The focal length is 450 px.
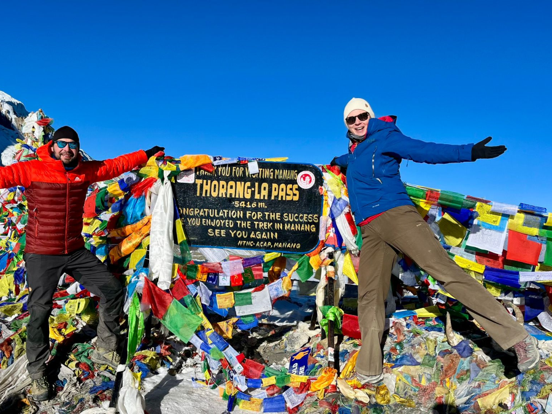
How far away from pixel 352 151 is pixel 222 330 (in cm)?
237

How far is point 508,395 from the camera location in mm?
3691

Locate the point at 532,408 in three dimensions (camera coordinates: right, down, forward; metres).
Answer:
(1.95, 1.53, 3.53)

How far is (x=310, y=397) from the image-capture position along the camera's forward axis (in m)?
4.07

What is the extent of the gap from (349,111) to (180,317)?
258cm

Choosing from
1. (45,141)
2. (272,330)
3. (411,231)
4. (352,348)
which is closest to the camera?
(411,231)

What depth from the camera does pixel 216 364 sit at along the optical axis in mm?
4345

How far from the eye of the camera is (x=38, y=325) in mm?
4007

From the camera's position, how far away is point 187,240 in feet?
15.9

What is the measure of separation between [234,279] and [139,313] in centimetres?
107

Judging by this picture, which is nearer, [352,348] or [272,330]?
[352,348]

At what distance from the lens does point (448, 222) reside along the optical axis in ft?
15.6

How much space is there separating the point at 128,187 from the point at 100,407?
2.28 m

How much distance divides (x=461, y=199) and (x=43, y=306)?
162 inches

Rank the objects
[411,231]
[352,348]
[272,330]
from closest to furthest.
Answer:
[411,231] → [352,348] → [272,330]

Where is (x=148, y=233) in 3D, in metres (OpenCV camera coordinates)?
(-1.40, 0.29, 4.85)

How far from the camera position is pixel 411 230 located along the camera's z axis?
12.5ft

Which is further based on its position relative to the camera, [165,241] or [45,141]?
[45,141]

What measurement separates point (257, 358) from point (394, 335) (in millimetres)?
1501

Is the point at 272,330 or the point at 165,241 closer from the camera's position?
the point at 165,241

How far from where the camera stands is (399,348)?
14.5ft

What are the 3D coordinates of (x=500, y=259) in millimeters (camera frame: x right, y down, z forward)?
(2271, 536, 4699)

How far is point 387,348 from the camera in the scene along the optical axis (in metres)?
4.48
